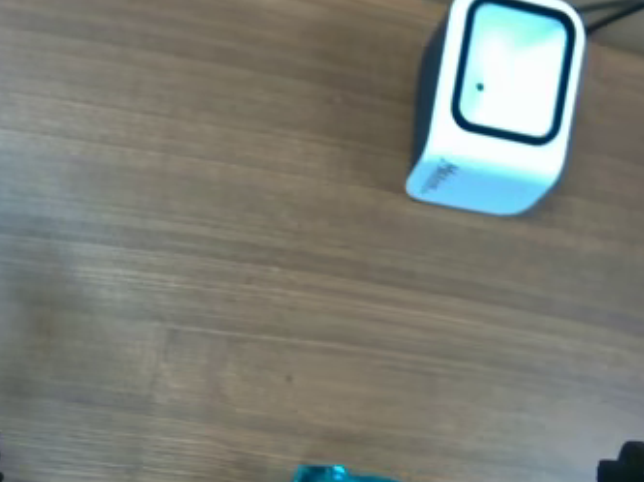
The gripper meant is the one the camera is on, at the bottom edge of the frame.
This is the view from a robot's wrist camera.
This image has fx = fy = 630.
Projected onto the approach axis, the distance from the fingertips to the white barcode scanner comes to 12.8 in.
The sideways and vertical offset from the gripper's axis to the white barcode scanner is 4.9 in right and 0.7 in up.
